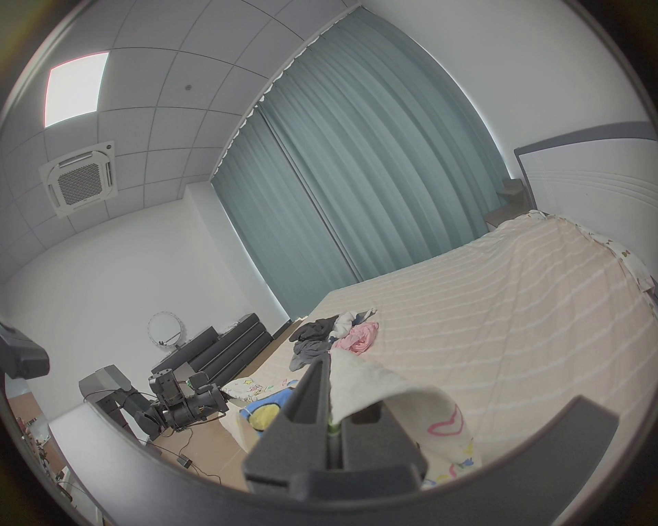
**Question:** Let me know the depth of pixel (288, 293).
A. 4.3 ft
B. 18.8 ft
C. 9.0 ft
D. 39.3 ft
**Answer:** C

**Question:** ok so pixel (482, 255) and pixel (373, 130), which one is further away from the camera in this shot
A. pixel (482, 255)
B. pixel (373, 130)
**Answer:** B

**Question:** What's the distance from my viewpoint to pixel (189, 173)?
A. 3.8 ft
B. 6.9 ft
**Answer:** B

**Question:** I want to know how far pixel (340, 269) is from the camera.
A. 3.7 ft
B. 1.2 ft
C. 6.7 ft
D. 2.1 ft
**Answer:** C

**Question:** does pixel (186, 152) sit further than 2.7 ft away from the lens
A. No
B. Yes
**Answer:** B

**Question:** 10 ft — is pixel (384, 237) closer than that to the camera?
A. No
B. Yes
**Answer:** B

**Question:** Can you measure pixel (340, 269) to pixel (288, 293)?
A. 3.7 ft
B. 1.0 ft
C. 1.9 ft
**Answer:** A

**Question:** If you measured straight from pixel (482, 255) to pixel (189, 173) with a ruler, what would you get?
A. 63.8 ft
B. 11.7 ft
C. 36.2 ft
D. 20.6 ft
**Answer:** B

